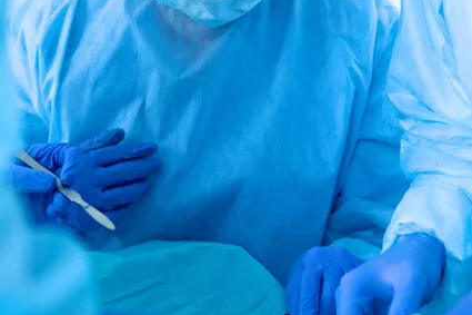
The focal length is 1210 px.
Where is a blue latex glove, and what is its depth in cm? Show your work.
Position in the image: (89, 177)
Endpoints: (16, 189), (160, 164)
Apparent size = √((160 − 16)² + (189 − 164)²) = 146 px
Actual size ≈ 14.5 cm
Distance from the camera = focal length × actual size ÷ apparent size = 1210 × 14.5 ÷ 146 = 120.2 cm
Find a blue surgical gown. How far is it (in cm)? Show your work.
Position in the image: (224, 105)
Endpoints: (11, 38), (398, 161)
Apparent size = √((398 − 11)² + (161 − 38)²) = 406 px
Actual size ≈ 41.5 cm
Distance from the camera = focal length × actual size ÷ apparent size = 1210 × 41.5 ÷ 406 = 123.7 cm
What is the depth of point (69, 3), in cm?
124.4
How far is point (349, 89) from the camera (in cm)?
123.9
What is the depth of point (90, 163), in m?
1.19
